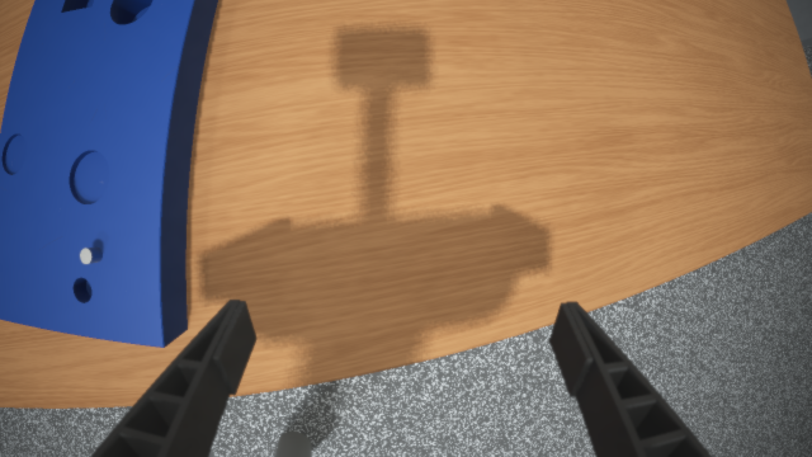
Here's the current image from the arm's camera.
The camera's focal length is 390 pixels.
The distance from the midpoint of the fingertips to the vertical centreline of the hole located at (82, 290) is 136 mm.
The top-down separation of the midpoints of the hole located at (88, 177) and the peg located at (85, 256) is 34 mm.
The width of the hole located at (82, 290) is 11 mm.
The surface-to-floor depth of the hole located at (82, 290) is 11 mm.
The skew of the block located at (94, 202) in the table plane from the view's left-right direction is 88°.
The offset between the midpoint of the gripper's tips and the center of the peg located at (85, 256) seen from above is 128 mm.
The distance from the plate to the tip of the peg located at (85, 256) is 9 mm.
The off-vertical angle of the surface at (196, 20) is 1°.
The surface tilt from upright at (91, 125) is 90°.
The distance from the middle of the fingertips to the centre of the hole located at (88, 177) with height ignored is 142 mm.
